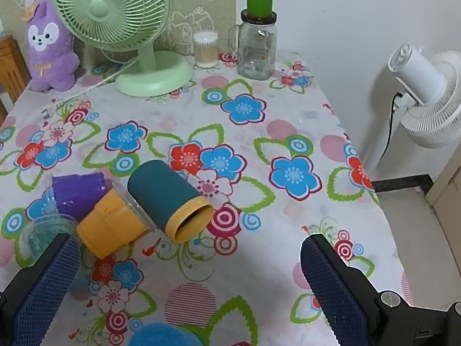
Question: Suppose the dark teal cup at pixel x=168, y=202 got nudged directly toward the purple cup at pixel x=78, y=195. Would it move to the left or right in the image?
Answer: Left

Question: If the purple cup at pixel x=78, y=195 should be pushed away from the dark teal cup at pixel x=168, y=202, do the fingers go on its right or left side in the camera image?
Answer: Right

